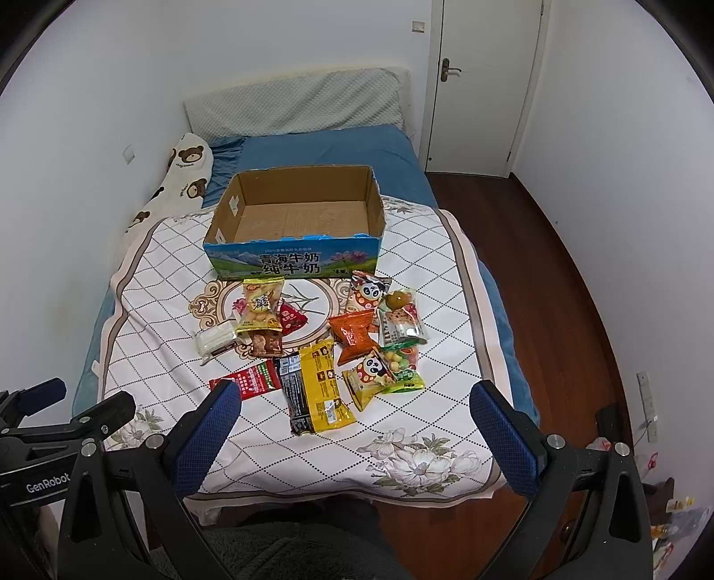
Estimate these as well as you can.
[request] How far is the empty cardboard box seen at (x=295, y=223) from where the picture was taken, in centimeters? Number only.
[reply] 62
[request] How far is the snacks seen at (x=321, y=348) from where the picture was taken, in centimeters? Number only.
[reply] 49
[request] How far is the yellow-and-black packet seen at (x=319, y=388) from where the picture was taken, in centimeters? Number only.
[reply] 44
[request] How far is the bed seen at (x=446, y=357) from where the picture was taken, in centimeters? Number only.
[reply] 47
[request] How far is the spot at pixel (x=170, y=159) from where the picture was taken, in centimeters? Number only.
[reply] 124
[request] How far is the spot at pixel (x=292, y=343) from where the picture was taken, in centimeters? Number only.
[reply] 50
